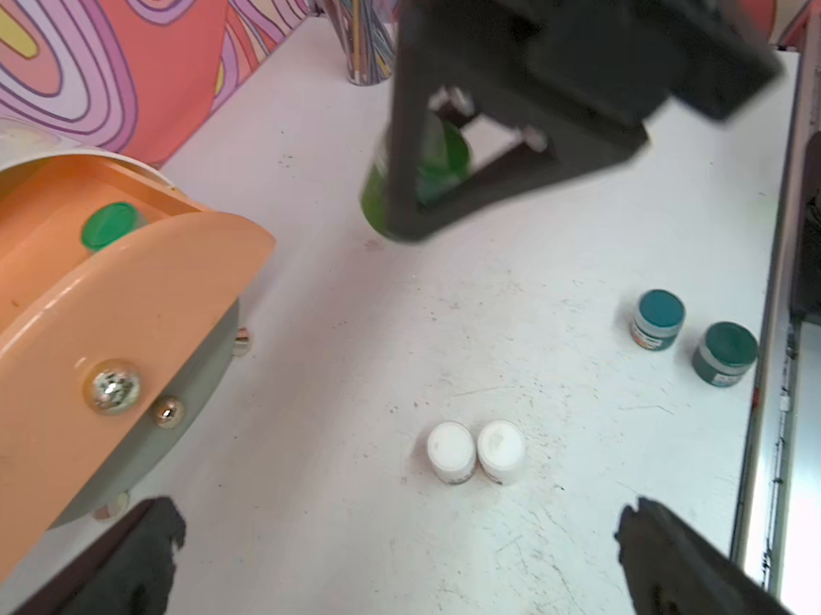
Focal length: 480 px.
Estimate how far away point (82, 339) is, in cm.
20.2
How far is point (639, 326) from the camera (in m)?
0.363
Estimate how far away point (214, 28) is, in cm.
73.9
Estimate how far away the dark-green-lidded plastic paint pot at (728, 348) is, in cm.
32.5
